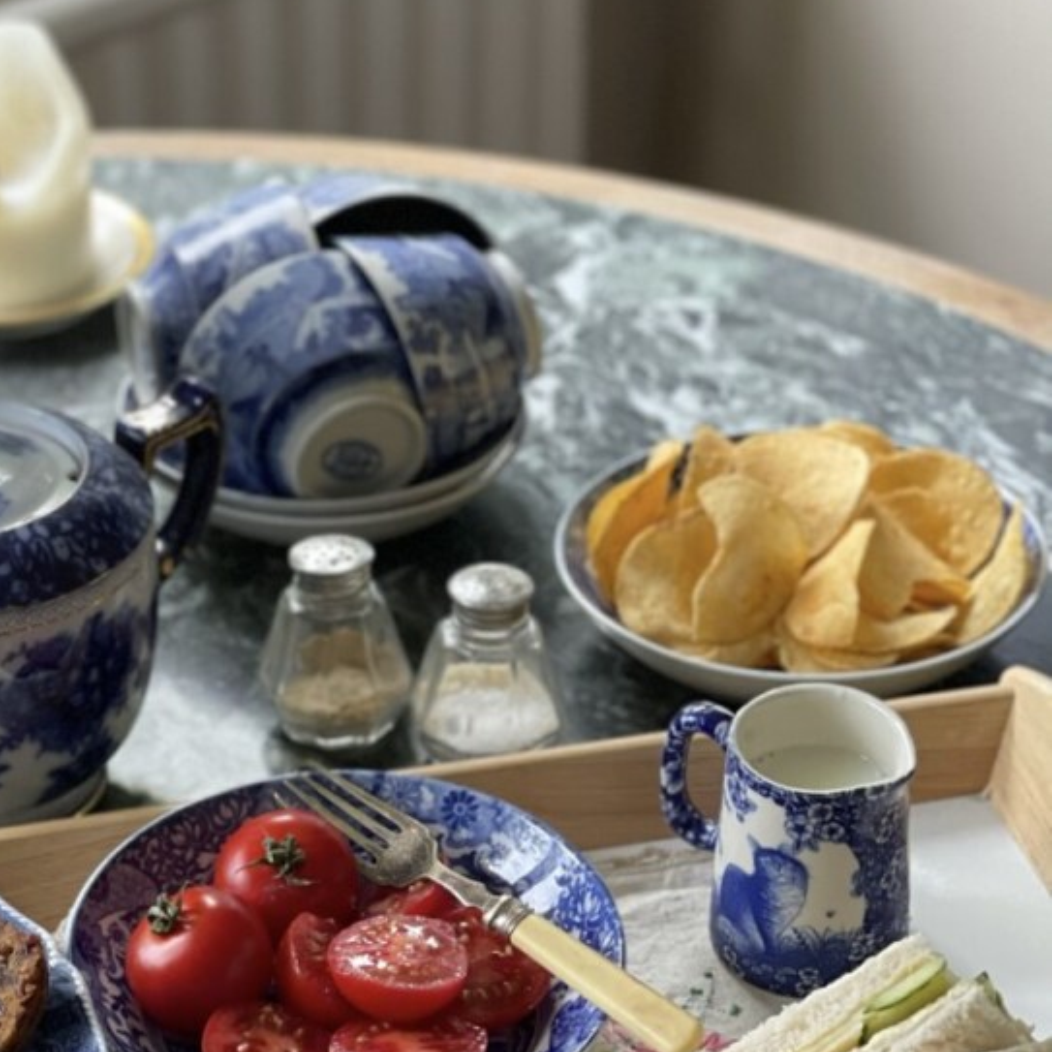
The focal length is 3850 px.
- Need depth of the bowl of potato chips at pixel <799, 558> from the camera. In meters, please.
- 1.35 m
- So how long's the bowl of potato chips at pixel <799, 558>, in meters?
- 0.17 m
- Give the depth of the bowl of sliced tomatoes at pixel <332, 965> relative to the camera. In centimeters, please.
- 118 cm
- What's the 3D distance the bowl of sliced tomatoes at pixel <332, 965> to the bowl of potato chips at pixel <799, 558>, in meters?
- 0.28 m
